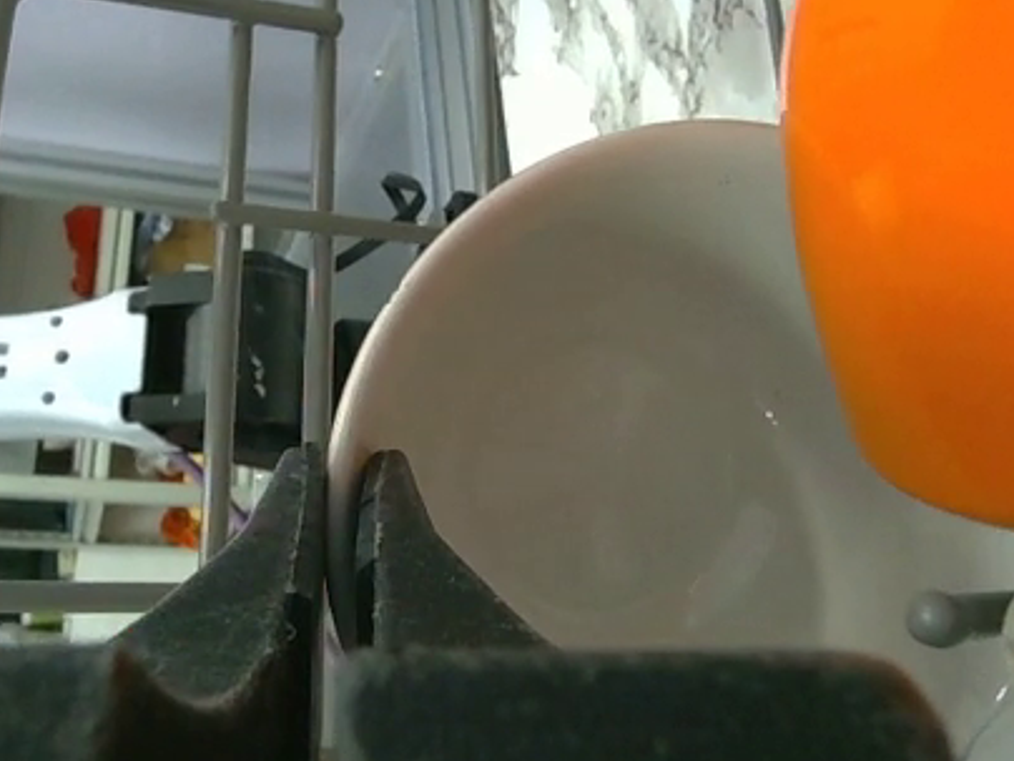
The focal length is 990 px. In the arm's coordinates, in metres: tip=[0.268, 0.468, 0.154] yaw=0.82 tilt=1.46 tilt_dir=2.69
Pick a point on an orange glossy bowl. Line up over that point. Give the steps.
Orange glossy bowl: pixel (992, 56)
Going straight down, the gripper lands at: (666, 491)
Gap right in the image ≈ 0.101 m
Gap up in the image ≈ 0.005 m
Image right, in the arm's axes = (cos(yaw), sin(yaw)) = (cos(0.82), sin(0.82)) = (0.682, 0.731)
Image up, in the arm's axes = (-sin(yaw), cos(yaw)) = (-0.731, 0.682)
Move = gap right * image right + gap up * image up = 0.101 * (0.682, 0.731) + 0.005 * (-0.731, 0.682) = (0.065, 0.077) m
New position = tip + move = (0.268, 0.468) + (0.065, 0.077) = (0.333, 0.545) m
Distance to move = sqrt(0.065^2 + 0.077^2) = 0.101 m
Lined up before moving (within 0.02 m)? 0.101 >= 0.02, so no
